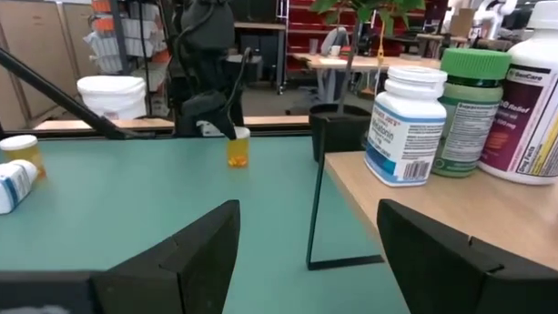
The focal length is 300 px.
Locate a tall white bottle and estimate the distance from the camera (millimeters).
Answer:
[533, 95], 209 millimeters

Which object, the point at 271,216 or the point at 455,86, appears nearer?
the point at 455,86

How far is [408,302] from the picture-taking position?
0.278ft

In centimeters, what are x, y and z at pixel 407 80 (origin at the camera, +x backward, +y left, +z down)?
(-19.8, -8.7, -5.2)

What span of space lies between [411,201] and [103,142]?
0.60 m

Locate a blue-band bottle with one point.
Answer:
[410, 126]

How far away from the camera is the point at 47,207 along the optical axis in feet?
1.33

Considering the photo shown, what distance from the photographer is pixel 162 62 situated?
9.673 ft

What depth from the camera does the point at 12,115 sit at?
7.783ft

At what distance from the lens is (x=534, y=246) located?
17.0cm

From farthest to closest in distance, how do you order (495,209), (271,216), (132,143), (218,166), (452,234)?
1. (132,143)
2. (218,166)
3. (271,216)
4. (495,209)
5. (452,234)

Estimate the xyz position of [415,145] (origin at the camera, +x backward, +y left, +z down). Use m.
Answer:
(-0.204, -0.095, -0.008)

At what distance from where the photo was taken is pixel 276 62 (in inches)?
155.15

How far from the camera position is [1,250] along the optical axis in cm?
33.6

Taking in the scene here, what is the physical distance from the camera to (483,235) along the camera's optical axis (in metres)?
0.18

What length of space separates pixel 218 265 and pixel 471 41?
3.60 meters

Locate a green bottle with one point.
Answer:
(471,114)

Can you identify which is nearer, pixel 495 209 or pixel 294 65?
pixel 495 209

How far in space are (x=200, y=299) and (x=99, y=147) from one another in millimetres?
609

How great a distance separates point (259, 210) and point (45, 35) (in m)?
3.60
